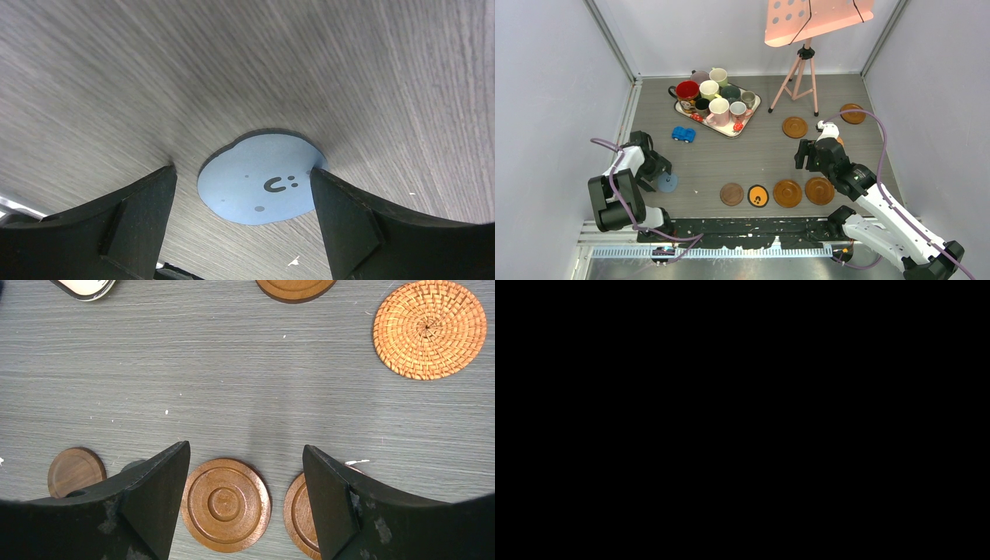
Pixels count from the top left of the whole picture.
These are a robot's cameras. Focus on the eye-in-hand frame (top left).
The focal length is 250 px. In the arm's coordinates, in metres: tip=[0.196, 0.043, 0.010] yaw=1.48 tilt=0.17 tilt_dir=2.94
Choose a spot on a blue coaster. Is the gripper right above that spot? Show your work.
Blue coaster: at (262, 185)
Where the gripper would land: (242, 171)
Error right in the picture ≈ 0.013 m
Error up in the picture ≈ -0.011 m
Picture right, in the arm's axes = (cos(yaw), sin(yaw)) = (cos(1.48), sin(1.48)) = (0.091, 0.996)
Picture up, in the arm's axes = (-sin(yaw), cos(yaw)) = (-0.996, 0.091)
Move = error right * picture right + error up * picture up = 0.013 * (0.091, 0.996) + (-0.011) * (-0.996, 0.091) = (0.012, 0.012) m
Goal = tip + move = (0.196, 0.043) + (0.012, 0.012) = (0.208, 0.055) m
Distance to move = sqrt(0.012^2 + 0.012^2) = 0.017 m
Lined up (within 0.02 m)? 0.017 < 0.02, so yes
